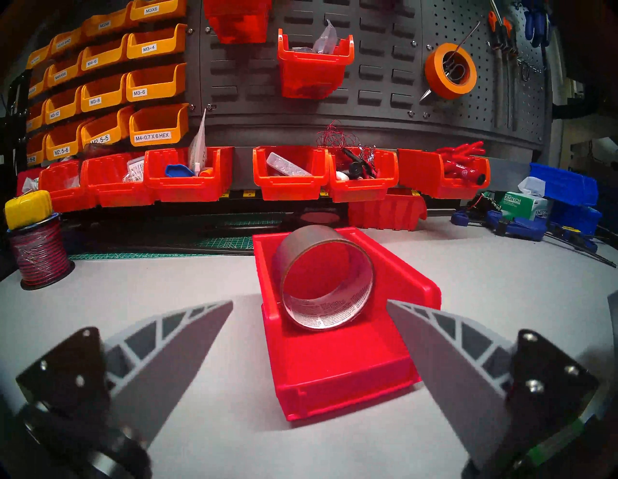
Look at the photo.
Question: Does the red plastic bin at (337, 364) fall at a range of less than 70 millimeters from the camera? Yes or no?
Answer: no

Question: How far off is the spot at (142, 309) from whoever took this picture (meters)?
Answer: 0.227 meters from the camera.

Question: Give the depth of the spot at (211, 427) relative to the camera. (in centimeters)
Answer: I'd estimate 12.5 centimeters.

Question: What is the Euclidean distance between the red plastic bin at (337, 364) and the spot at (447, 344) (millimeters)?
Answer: 120 millimeters or so.

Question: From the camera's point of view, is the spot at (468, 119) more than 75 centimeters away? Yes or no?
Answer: no

